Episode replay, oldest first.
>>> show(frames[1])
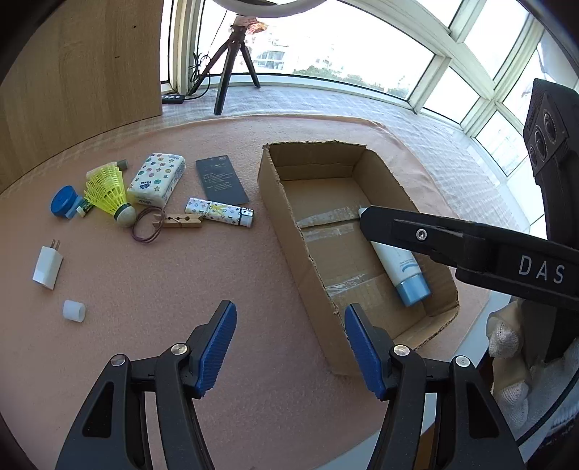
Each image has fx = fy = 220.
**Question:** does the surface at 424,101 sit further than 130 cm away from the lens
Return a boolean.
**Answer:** false

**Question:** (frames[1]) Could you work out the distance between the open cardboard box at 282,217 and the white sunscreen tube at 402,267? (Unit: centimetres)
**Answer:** My estimate is 15 cm.

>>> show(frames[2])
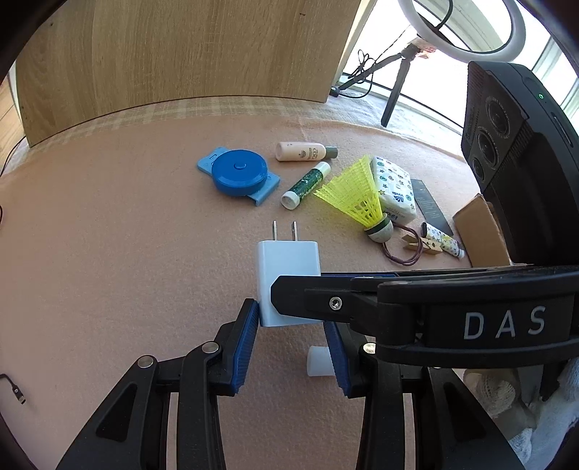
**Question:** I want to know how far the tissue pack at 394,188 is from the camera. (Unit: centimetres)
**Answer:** Somewhere near 21 cm.

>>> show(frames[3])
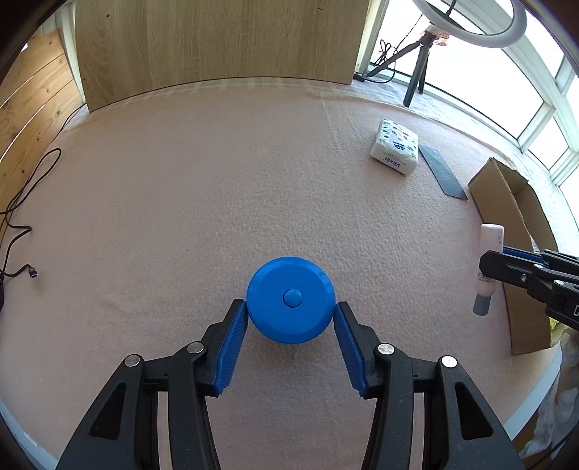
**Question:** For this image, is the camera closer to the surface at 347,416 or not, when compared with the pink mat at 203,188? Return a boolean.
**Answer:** true

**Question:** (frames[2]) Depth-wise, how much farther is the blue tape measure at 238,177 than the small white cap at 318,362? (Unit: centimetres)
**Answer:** Depth difference is 4 cm.

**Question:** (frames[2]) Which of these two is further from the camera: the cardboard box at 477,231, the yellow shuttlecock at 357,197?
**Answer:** The cardboard box sits farther back.

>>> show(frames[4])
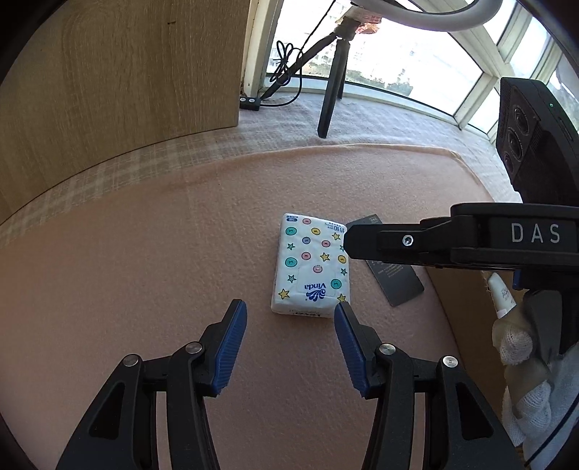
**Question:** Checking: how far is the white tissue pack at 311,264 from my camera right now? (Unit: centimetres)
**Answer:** Somewhere near 16 cm.

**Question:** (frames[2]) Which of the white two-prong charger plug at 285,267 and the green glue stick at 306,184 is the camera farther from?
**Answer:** That's the green glue stick.

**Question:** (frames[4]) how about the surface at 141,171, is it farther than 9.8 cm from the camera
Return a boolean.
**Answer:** true

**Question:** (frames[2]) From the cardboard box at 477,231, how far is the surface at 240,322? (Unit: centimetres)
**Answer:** About 32 cm.

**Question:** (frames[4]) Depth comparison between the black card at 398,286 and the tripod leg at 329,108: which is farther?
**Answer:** It's the tripod leg.

